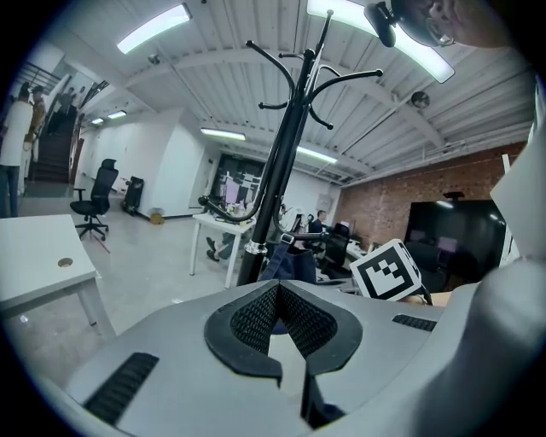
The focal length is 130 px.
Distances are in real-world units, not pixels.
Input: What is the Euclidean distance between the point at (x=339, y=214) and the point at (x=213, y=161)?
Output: approx. 191.8 inches
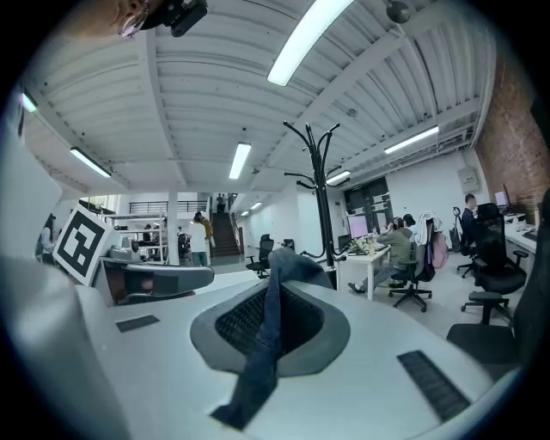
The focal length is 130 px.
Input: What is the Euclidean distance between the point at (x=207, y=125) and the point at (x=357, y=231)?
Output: approx. 115.0 inches
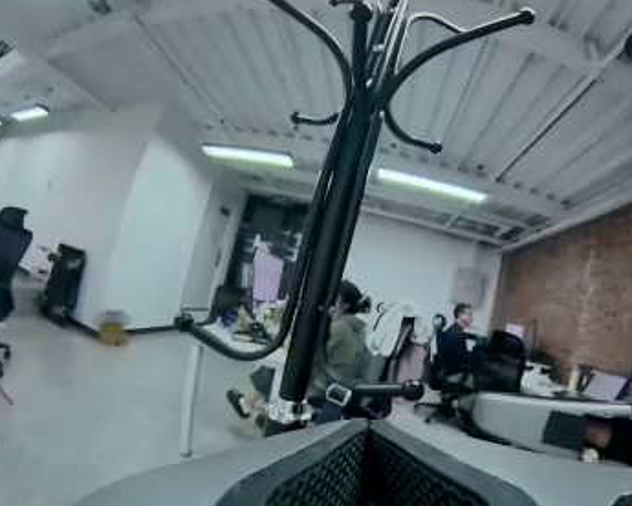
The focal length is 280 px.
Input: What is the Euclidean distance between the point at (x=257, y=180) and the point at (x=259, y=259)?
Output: approx. 132.5 inches
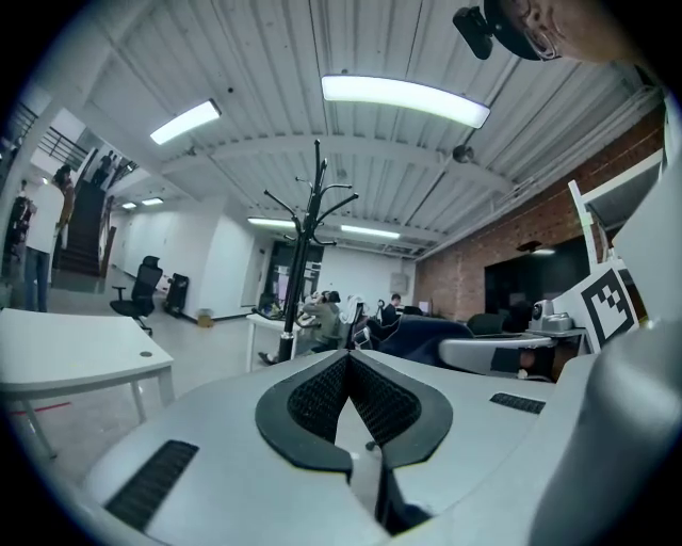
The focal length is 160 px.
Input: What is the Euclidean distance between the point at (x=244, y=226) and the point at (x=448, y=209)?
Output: approx. 183.9 inches
